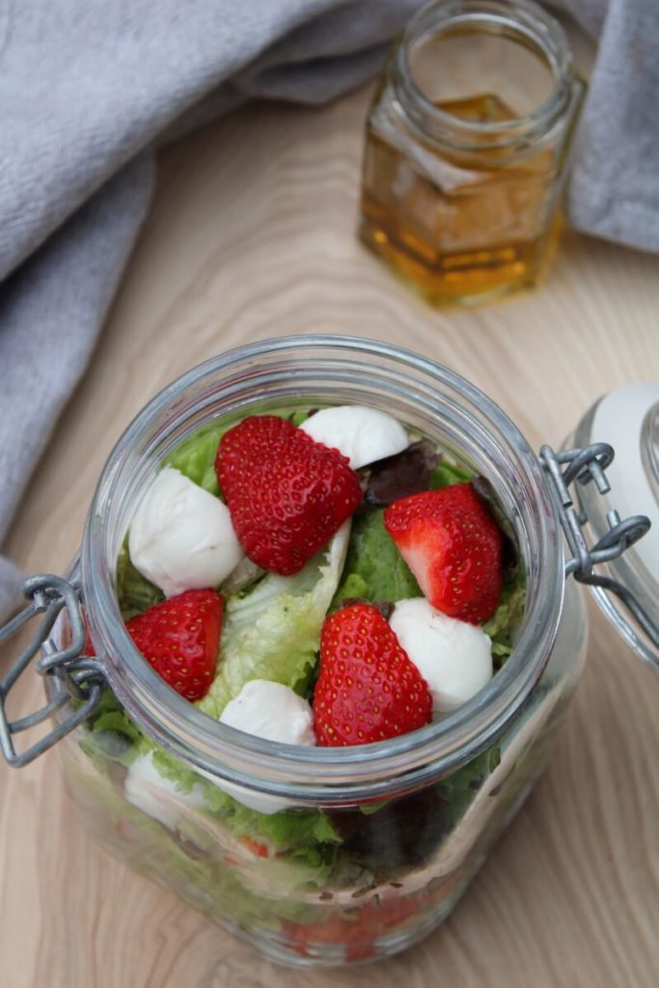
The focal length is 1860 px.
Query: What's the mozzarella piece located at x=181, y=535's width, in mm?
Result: 26 millimetres
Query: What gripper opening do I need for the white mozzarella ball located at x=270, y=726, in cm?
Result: 2.6 centimetres
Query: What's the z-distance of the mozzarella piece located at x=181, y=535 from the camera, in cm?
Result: 39.4 centimetres
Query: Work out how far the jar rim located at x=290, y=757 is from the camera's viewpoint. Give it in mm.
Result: 356 millimetres
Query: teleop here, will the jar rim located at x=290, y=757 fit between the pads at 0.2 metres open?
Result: Yes
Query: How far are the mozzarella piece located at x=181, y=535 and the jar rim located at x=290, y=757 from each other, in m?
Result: 0.061 metres
